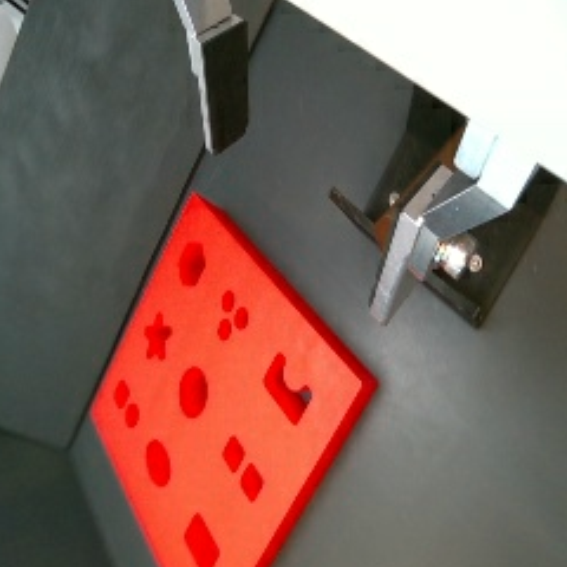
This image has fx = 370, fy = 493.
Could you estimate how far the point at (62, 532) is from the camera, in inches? Close to 17.3 inches.
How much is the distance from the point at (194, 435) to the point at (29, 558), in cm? Straight line: 24.6 centimetres.
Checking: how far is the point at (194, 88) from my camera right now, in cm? Close to 42.6 centimetres.
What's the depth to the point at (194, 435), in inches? About 13.6 inches.
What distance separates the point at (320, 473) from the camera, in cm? Close to 31.6 centimetres.
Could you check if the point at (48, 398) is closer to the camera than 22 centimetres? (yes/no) No.
